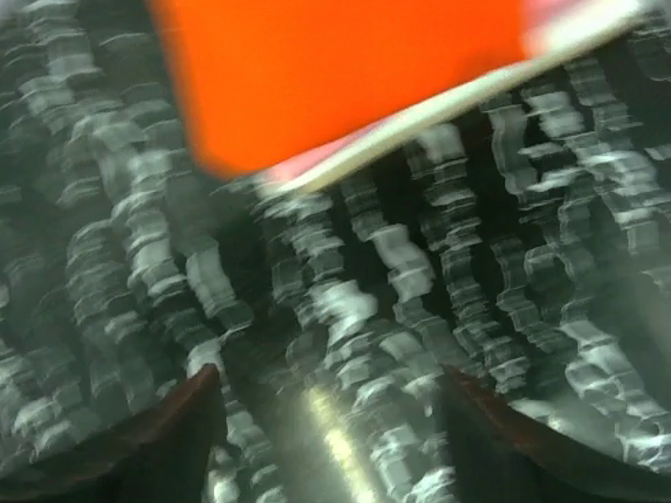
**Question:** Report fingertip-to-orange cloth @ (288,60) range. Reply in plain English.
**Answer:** The gap between the jaw tips and the orange cloth is about 242 millimetres.

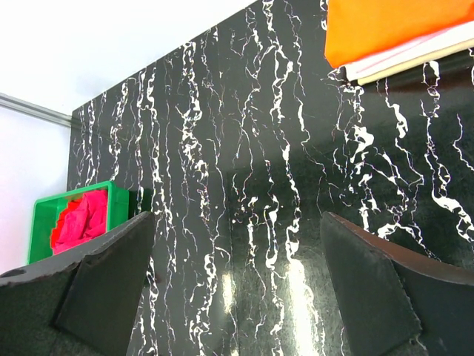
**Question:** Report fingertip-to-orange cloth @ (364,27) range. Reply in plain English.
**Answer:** The gap between the jaw tips and the orange cloth @ (364,27) is about 379 millimetres.

